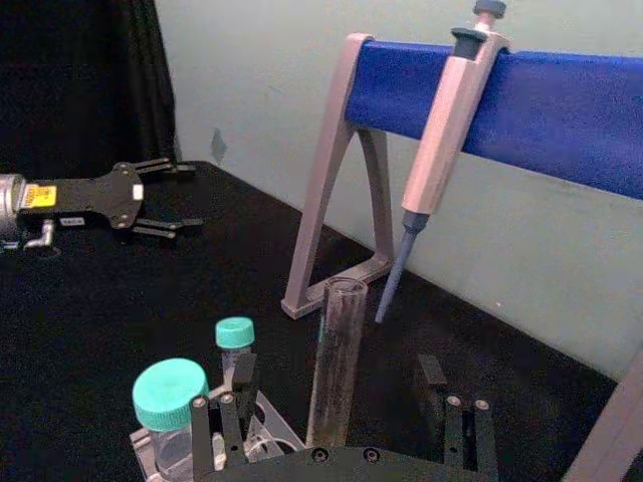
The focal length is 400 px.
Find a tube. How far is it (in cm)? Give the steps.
Location: (337, 356)
Endpoints: (315, 361), (355, 367)
Apparent span = sqrt((355 - 315)^2 + (367 - 361)^2) = 40 px
Actual span: about 1.7 cm
Depth = focal length * actual span / apparent span = 400 * 1.7 / 40 = 17.0 cm
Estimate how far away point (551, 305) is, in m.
0.386
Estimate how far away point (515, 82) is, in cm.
24.3
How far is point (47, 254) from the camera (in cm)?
34.6
